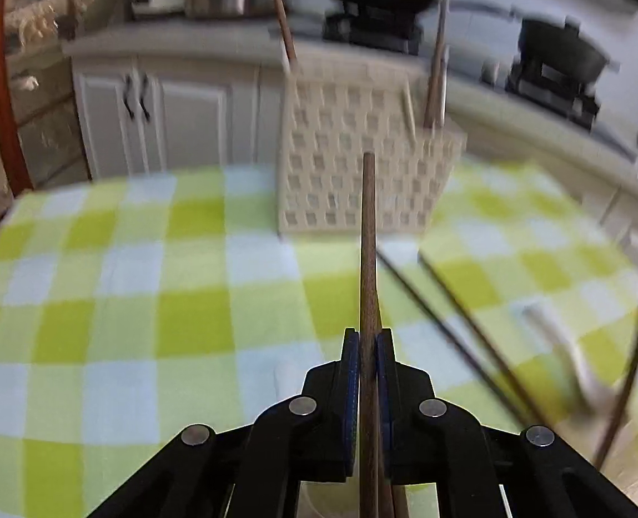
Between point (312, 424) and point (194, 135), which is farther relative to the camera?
point (194, 135)

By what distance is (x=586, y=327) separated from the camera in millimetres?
251

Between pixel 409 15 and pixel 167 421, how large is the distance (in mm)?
829

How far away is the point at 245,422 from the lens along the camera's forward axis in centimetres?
18.1

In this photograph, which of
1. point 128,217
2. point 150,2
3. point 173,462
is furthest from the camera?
point 150,2

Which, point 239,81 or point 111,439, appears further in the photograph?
point 239,81

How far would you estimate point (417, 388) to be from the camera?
0.086 m

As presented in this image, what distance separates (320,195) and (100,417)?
0.228 meters

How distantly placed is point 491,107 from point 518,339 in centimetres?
39.6

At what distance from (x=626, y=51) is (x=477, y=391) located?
1199 mm

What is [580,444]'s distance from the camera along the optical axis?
0.168 m

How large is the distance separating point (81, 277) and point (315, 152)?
0.219 meters

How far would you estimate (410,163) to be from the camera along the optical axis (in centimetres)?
25.4

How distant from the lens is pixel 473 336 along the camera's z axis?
23.9cm

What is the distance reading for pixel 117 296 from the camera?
0.762ft

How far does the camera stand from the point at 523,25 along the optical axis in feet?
1.785

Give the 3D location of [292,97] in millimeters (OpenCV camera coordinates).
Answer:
(-20, -104, 205)

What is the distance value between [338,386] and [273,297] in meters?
0.166

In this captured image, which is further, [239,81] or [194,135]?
[194,135]

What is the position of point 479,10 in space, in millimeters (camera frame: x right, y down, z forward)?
(377, -635, 622)

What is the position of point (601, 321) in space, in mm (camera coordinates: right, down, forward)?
(285, 66, 257)

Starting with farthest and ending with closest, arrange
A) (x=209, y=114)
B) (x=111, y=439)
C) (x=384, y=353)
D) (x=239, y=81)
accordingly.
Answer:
(x=209, y=114) → (x=239, y=81) → (x=111, y=439) → (x=384, y=353)

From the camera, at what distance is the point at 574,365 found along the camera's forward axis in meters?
0.206
